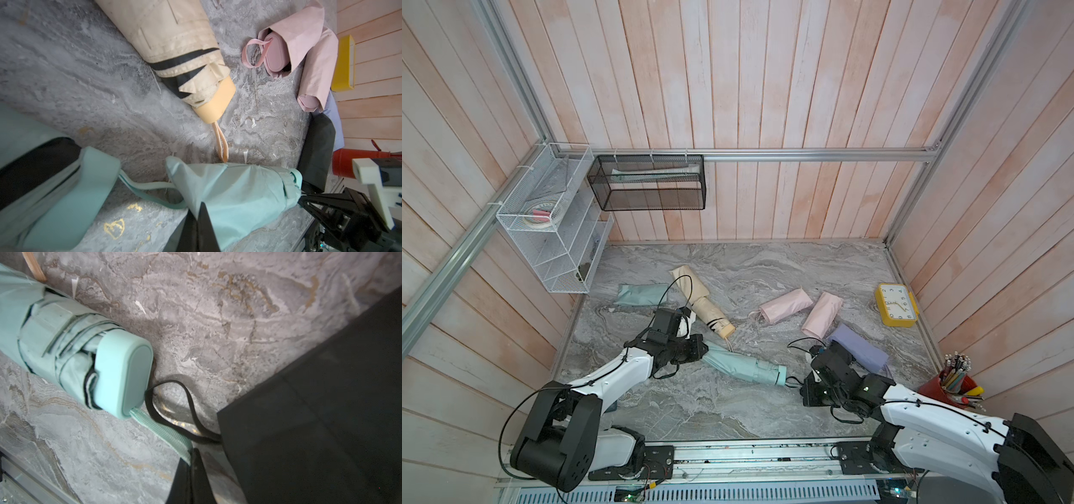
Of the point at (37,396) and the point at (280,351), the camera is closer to the point at (280,351).
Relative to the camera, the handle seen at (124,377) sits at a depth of 9cm.
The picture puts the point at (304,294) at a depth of 8cm.
